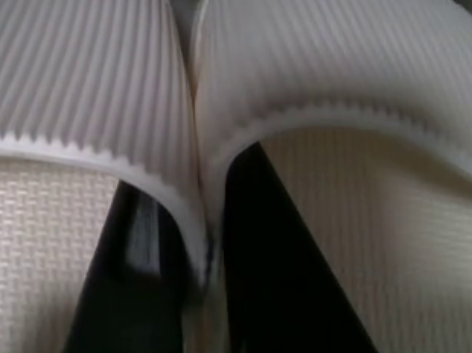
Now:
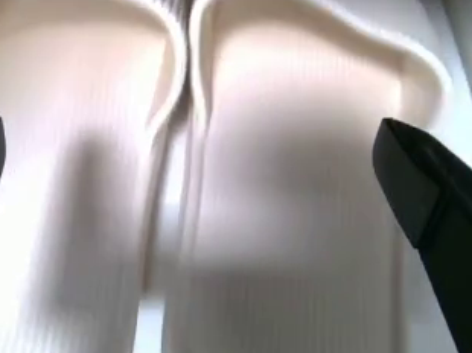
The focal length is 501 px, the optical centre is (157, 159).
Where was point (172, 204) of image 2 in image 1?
hidden
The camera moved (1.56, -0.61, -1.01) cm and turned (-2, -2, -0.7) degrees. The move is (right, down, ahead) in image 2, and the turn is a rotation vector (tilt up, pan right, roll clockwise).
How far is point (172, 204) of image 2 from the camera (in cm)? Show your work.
In image 1: hidden, so can't triangulate
Depth ≈ 17.7 cm
